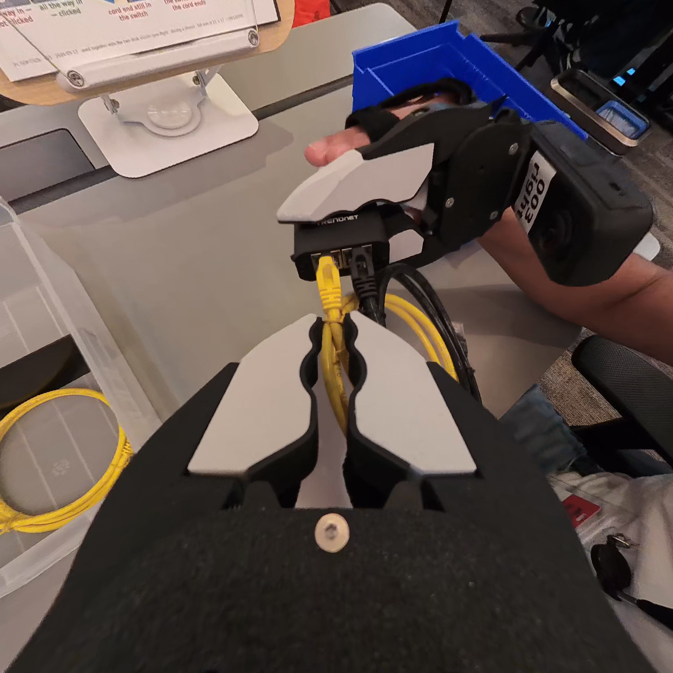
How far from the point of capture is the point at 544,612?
4.1cm

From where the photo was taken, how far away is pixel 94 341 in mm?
257

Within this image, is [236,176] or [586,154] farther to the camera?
[236,176]

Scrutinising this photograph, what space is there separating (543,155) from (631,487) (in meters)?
0.397

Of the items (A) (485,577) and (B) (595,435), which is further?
(B) (595,435)

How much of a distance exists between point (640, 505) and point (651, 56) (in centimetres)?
170.0

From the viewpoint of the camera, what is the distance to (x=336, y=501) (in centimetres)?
30.4

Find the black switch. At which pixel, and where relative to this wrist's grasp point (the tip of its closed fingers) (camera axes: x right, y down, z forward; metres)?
(340, 244), offset (0.003, -0.040, 0.008)

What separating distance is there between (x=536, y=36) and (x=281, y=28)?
2.319 m

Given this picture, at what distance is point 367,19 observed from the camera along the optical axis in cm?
59.1

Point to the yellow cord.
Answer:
(329, 291)

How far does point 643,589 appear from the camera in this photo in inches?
9.45

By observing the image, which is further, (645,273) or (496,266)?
(496,266)

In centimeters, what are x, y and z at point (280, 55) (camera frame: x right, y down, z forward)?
(-10.3, -51.7, 52.0)

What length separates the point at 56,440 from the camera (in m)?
0.287

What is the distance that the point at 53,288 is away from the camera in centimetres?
23.7

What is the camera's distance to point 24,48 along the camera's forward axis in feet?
0.830

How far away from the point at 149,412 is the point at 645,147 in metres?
2.791

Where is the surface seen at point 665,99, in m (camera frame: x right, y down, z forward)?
(2.022, -1.459, 1.737)
